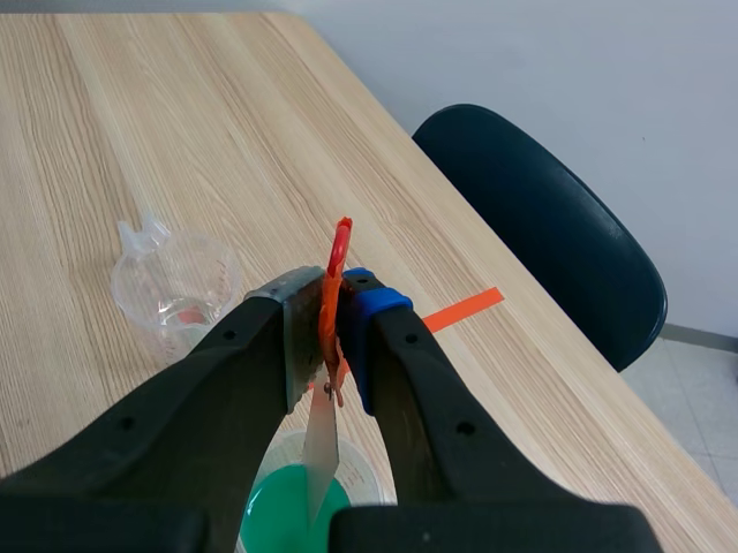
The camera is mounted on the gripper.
Need depth of the point at (x=85, y=394) from the camera.
A) 14.4 in B) 9.8 in
A) 14.4 in
what is distance of the point at (x=461, y=286) to the camera
A) 10.5 in B) 21.1 in C) 5.3 in
B) 21.1 in
the depth at the point at (x=678, y=222)?
A) 22.9 in B) 45.5 in C) 90.7 in
B) 45.5 in
The point at (x=714, y=271) is less than 100 in from camera, true?
A) Yes B) No
A) Yes
